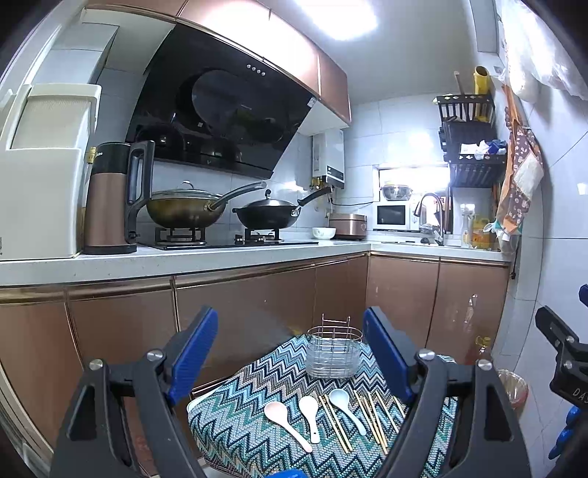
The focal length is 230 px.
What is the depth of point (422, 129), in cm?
155.6
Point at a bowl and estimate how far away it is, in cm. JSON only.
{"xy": [321, 233], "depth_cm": 164.9}
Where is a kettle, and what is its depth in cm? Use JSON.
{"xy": [113, 204], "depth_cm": 37.7}
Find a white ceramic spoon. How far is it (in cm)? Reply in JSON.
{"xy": [309, 405], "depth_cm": 42.3}
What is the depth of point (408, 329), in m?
1.193
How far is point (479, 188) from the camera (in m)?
1.268
